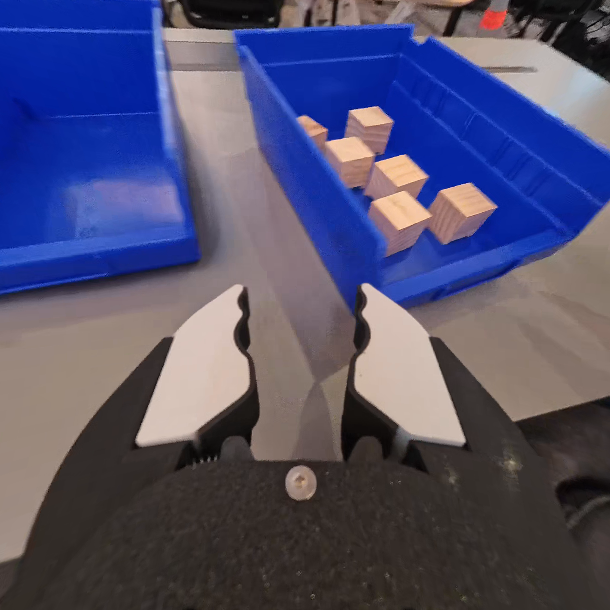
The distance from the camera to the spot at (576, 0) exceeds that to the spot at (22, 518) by 1743 mm.
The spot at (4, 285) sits 178 mm from the camera.
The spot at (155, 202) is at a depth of 266 mm.
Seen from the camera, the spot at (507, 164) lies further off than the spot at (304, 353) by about 41 mm.
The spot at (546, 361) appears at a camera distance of 214 mm.
